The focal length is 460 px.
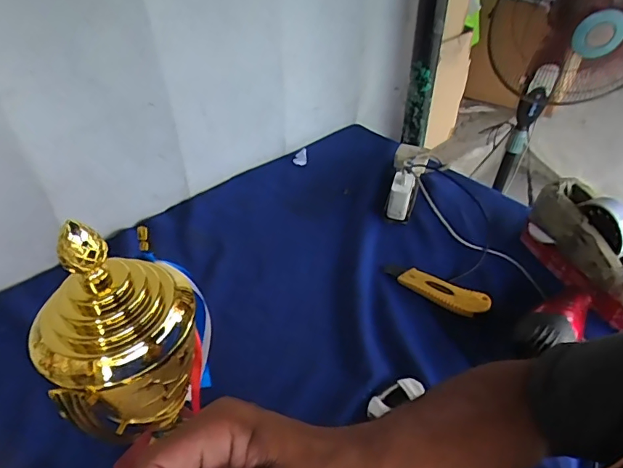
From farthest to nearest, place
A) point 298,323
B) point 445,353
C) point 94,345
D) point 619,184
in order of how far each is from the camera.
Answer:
point 619,184 > point 298,323 > point 445,353 > point 94,345

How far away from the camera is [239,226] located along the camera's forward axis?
0.719 meters

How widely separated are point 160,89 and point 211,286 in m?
0.285

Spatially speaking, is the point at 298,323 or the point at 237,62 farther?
the point at 237,62

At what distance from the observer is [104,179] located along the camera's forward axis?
0.670 m

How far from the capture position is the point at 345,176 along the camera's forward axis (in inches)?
31.41

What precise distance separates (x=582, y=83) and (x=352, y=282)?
0.949 m

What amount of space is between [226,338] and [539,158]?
1368 millimetres

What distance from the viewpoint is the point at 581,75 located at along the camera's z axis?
110.0 centimetres

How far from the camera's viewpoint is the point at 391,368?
20.88 inches

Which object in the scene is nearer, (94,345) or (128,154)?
(94,345)

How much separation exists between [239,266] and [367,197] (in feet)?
0.772

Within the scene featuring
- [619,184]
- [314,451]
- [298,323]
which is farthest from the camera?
[619,184]

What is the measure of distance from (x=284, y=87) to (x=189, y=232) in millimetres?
313

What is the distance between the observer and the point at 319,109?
89.1 centimetres

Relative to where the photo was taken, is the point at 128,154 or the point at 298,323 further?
the point at 128,154

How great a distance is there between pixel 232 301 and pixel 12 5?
16.26 inches

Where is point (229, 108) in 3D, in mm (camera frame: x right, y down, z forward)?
(-136, -206, 761)

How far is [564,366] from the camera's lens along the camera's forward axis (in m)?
0.349

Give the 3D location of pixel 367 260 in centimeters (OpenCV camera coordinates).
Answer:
(8.1, 3.9, 67.4)

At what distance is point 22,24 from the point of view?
0.504 metres

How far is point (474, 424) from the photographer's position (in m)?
0.323

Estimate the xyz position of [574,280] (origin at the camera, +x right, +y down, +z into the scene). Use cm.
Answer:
(33.7, 5.9, 59.1)
